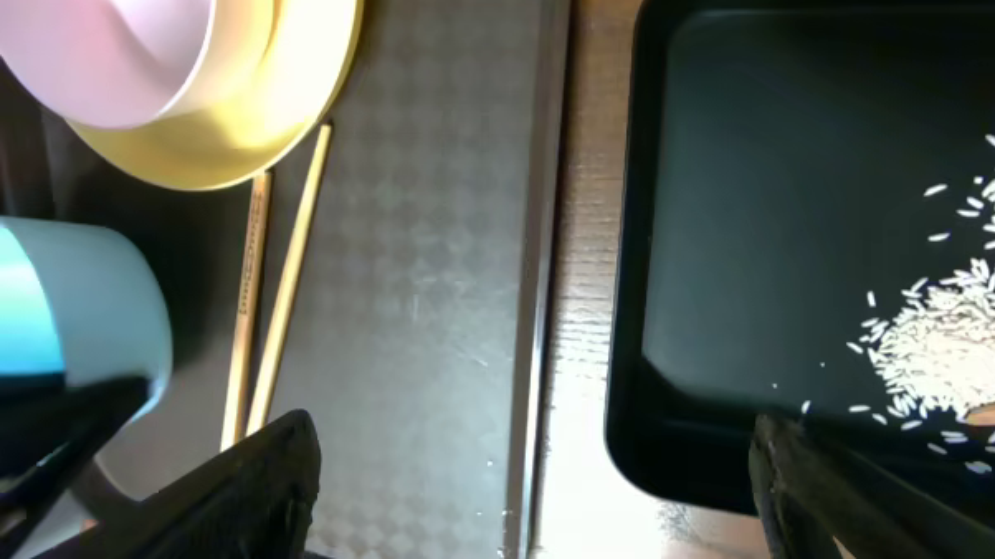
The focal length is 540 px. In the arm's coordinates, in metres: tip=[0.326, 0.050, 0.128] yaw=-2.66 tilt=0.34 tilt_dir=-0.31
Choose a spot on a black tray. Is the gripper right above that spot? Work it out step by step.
Black tray: at (744, 212)
Where the gripper would land: (605, 282)
Error right in the picture ≈ 0.053 m
Error up in the picture ≈ 0.032 m
Picture right, in the arm's axes = (cos(yaw), sin(yaw)) = (cos(-2.66), sin(-2.66)) = (-0.886, -0.463)
Picture up, in the arm's axes = (-sin(yaw), cos(yaw)) = (0.463, -0.886)
Move = error right × picture right + error up × picture up = 0.053 × (-0.886, -0.463) + 0.032 × (0.463, -0.886) = (-0.032, -0.053) m
Goal = tip + move = (0.326, 0.050) + (-0.032, -0.053) = (0.294, -0.003) m
Length of the move = √((-0.032)² + (-0.053)²) = 0.062 m
Lined up (within 0.02 m)? 0.062 ≥ 0.02, so no
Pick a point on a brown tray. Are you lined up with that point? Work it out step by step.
Brown tray: at (432, 262)
Where the gripper would land: (605, 282)
Error right in the picture ≈ -0.079 m
Error up in the picture ≈ 0.005 m
Picture right, in the arm's axes = (cos(yaw), sin(yaw)) = (cos(-2.66), sin(-2.66)) = (-0.886, -0.463)
Picture up, in the arm's axes = (-sin(yaw), cos(yaw)) = (0.463, -0.886)
Move = error right × picture right + error up × picture up = -0.079 × (-0.886, -0.463) + 0.005 × (0.463, -0.886) = (0.072, 0.032) m
Goal = tip + move = (0.326, 0.050) + (0.072, 0.032) = (0.398, 0.082) m
Length of the move = √(0.072² + 0.032²) = 0.079 m
Lined up (within 0.02 m)? 0.079 ≥ 0.02, so no
